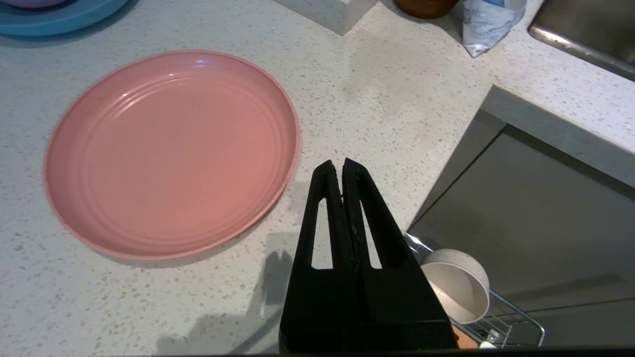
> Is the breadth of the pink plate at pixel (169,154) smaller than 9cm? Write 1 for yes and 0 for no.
0
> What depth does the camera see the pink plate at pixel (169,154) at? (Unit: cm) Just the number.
29
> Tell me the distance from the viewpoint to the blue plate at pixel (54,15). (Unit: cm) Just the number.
35
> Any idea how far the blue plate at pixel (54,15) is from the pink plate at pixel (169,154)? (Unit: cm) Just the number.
22
